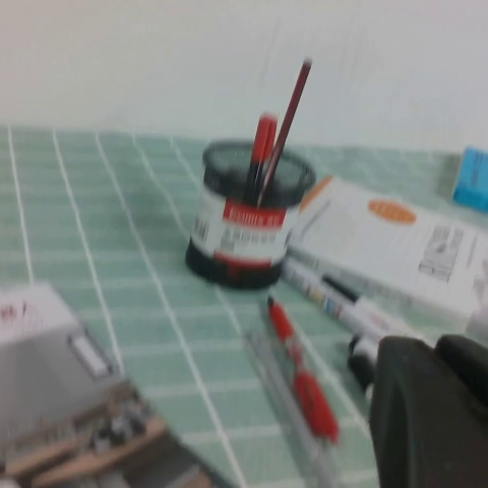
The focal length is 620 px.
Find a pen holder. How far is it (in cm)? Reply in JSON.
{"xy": [239, 238], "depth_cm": 52.3}
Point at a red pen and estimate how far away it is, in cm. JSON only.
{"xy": [317, 412], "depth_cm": 41.8}
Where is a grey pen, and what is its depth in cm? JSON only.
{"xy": [272, 376], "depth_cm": 45.8}
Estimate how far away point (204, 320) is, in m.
0.509
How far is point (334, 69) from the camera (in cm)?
84.5
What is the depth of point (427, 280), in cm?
59.7
